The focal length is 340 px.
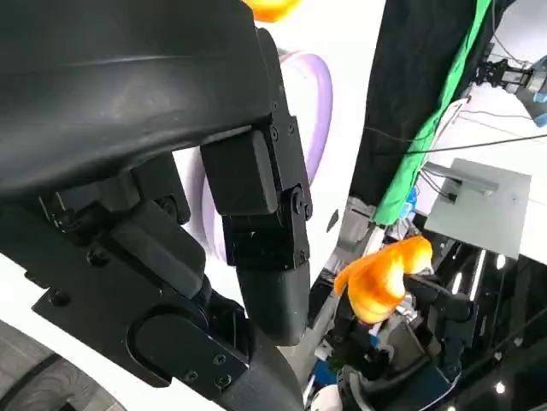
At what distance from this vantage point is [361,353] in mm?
285

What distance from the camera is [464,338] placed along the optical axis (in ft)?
0.756

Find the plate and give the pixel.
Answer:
(316, 103)

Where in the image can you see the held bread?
(380, 277)

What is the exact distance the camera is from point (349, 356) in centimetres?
28.5

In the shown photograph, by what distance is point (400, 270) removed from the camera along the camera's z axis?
0.843 ft

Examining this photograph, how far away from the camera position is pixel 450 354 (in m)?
0.229
